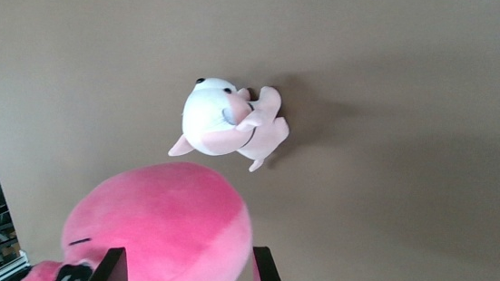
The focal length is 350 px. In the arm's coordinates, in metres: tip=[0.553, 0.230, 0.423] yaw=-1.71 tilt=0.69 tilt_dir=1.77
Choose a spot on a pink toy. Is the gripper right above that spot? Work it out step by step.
Pink toy: at (178, 218)
Spot straight below the gripper: (389, 97)
Error right in the image ~ -0.026 m
Error up in the image ~ 0.003 m
Image right, in the arm's axes = (cos(yaw), sin(yaw)) = (cos(-1.71), sin(-1.71)) = (-0.139, -0.990)
Image up, in the arm's axes = (-sin(yaw), cos(yaw)) = (0.990, -0.139)
Move = error right * image right + error up * image up = -0.026 * (-0.139, -0.990) + 0.003 * (0.990, -0.139) = (0.007, 0.025) m
New position = tip + move = (0.553, 0.230) + (0.007, 0.025) = (0.560, 0.255) m
Length of the move = sqrt(0.007**2 + 0.025**2) = 0.026 m
Lined up (within 0.02 m)? 0.026 >= 0.02, so no
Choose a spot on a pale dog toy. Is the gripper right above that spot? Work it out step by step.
Pale dog toy: at (222, 123)
Spot straight below the gripper: (389, 97)
Error right in the image ~ -0.169 m
Error up in the image ~ -0.028 m
Image right, in the arm's axes = (cos(yaw), sin(yaw)) = (cos(-1.71), sin(-1.71)) = (-0.139, -0.990)
Image up, in the arm's axes = (-sin(yaw), cos(yaw)) = (0.990, -0.139)
Move = error right * image right + error up * image up = -0.169 * (-0.139, -0.990) + (-0.028) * (0.990, -0.139) = (-0.004, 0.171) m
New position = tip + move = (0.553, 0.230) + (-0.004, 0.171) = (0.549, 0.401) m
Length of the move = sqrt((-0.004)**2 + 0.171**2) = 0.171 m
Lined up (within 0.02 m)? 0.171 >= 0.02, so no
